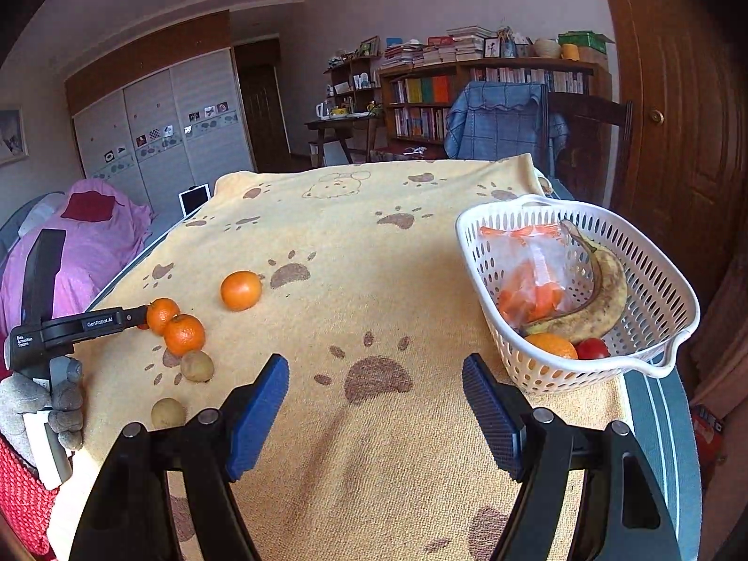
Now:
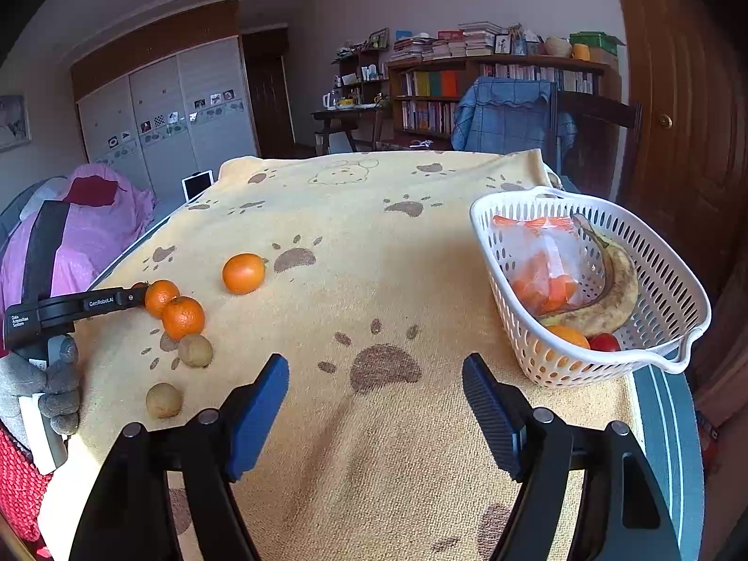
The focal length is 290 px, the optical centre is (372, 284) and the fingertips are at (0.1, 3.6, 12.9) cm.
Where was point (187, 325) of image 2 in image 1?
[188, 341]
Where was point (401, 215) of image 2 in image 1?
[392, 228]
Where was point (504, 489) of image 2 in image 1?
[494, 492]
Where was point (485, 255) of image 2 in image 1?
[469, 268]
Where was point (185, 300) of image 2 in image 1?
[186, 317]
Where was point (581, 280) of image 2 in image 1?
[570, 285]
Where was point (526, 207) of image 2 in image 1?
[513, 216]
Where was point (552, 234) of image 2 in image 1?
[539, 242]
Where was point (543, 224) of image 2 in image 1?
[530, 232]
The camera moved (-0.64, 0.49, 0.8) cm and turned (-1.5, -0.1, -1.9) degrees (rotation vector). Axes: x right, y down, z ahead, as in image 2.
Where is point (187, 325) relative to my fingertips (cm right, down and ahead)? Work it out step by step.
Same point in image 1: (188, 341)
Lens distortion: too large to triangulate
Depth ≈ 20.0 cm
Right of the camera ≈ -15.1 cm
Down from the camera ≈ 3.3 cm
From the fingertips = (right, down, depth) − fingertips = (-15.1, 3.3, 20.0) − (0.1, 3.6, 12.9) = (-15.2, -0.3, 7.1) cm
Would closing now pinch that exact spot? no
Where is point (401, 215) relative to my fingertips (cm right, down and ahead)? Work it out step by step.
Same point in image 1: (392, 228)
Lens distortion: small
Corrected for the turn = (392, 228) rotated by (1.5, 0.1, 1.9) degrees = (395, 221)
Parallax in x = 395 − 401 = -6 px, too small to triangulate
Depth ≈ 32.4 cm
Right of the camera = (x − centre x) × depth / focal length = (401 − 372) × 32.4 / 290 = 3.2 cm
Down from the camera = (y − centre y) × depth / focal length = (215 − 284) × 32.4 / 290 = -7.7 cm
From the fingertips = (right, down, depth) − fingertips = (3.2, -7.7, 32.4) − (0.1, 3.6, 12.9) = (3.1, -11.3, 19.5) cm
Would closing now pinch that exact spot? no
